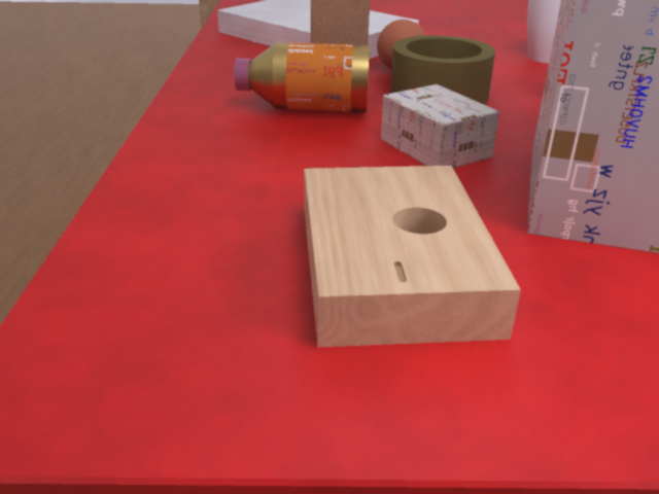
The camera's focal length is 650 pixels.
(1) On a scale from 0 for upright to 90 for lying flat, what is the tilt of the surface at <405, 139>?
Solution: 0°.
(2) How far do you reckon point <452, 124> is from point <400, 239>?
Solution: 0.17 meters.
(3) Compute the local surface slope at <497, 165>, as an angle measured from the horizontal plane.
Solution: 0°.
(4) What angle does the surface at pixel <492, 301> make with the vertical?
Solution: 0°.
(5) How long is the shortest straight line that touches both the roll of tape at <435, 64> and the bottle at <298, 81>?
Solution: 0.03 meters.
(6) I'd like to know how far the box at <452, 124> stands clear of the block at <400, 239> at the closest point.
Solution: 0.06 meters.
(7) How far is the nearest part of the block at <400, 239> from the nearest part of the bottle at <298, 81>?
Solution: 0.17 meters.
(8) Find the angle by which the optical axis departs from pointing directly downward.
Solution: 58°.
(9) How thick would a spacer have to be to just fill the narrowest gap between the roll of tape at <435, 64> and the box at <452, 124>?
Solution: 0.04 meters.
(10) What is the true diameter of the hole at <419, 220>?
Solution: 0.03 meters.
